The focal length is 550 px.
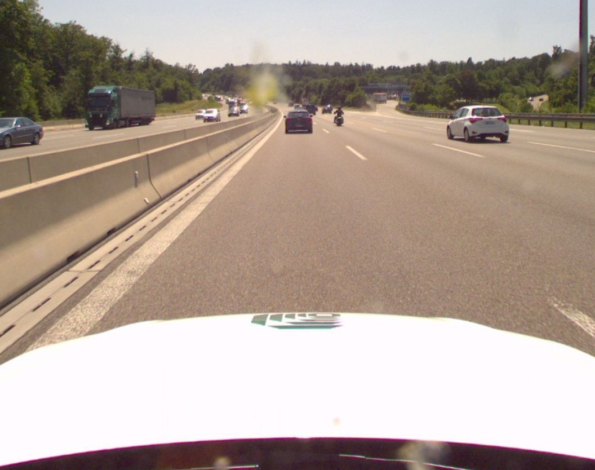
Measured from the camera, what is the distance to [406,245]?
6.33m

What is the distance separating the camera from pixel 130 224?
25.0 feet

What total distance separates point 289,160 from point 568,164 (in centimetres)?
779

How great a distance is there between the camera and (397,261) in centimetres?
570

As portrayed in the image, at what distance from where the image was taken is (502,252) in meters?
5.97

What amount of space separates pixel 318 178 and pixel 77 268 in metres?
7.43

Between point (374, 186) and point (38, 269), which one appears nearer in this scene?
point (38, 269)

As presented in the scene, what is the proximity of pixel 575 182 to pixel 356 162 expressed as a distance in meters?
6.36

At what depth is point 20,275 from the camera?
4839mm

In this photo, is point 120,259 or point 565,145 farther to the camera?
point 565,145

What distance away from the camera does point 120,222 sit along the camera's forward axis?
729cm

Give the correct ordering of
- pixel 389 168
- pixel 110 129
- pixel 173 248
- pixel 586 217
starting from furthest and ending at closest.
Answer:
pixel 110 129 > pixel 389 168 > pixel 586 217 > pixel 173 248

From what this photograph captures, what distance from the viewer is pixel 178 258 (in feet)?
20.0

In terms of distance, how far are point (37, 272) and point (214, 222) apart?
116 inches

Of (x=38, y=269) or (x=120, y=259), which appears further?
(x=120, y=259)

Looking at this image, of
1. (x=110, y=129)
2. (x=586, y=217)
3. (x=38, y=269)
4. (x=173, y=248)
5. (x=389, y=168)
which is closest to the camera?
(x=38, y=269)

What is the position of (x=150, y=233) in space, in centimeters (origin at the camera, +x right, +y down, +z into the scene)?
(-191, -4, 725)

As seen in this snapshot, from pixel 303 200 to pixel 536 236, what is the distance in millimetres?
3969

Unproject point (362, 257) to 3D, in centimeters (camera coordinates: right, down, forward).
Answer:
(66, 21, 582)

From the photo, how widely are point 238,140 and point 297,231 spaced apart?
1553 centimetres

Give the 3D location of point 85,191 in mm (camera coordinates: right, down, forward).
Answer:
(-2521, -517, 6489)

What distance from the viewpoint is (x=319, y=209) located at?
8.65m

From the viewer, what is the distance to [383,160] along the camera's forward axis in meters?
16.4
